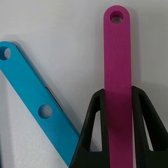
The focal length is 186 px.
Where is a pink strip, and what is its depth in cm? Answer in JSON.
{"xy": [117, 54], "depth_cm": 12.2}
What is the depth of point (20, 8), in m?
0.137
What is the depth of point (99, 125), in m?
0.129
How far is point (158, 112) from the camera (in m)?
0.127
